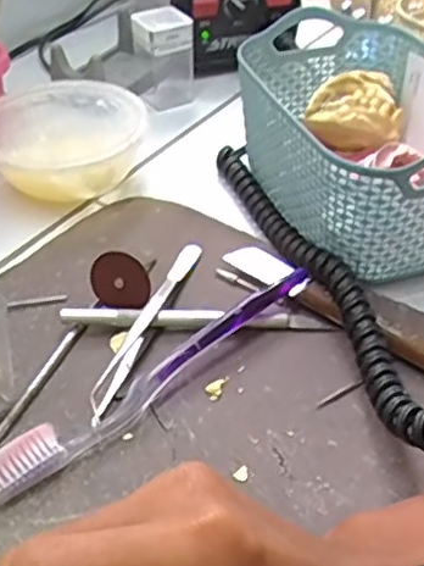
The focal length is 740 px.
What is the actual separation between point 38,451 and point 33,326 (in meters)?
0.09

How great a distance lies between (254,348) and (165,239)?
97mm

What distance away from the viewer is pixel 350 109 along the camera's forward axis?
17.65 inches

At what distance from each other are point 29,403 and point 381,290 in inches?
7.66

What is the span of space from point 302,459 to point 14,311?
17.1cm

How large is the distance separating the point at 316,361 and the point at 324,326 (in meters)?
0.03

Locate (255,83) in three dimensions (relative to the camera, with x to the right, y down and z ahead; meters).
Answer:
(0.025, -0.112, 0.425)

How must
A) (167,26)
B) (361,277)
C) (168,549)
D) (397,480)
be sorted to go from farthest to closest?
(167,26) → (361,277) → (397,480) → (168,549)

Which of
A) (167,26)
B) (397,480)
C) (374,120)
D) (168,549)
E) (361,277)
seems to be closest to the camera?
(168,549)

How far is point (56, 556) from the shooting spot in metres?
0.17

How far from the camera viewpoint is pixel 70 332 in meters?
0.38

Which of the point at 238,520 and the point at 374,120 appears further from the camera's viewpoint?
the point at 374,120

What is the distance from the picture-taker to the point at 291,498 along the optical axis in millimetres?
306

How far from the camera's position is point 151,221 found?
44.8 cm

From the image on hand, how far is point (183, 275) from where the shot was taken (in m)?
0.41

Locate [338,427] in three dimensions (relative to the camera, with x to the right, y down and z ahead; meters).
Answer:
(0.058, 0.066, 0.334)

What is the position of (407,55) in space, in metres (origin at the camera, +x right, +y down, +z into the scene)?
(0.124, -0.143, 0.470)

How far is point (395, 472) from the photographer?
0.32 meters

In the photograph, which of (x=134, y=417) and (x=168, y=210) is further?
(x=168, y=210)

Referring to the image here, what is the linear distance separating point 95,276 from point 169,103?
234 millimetres

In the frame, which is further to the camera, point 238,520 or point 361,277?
point 361,277

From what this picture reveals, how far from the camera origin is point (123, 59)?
61.0 centimetres

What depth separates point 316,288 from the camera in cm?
38.6
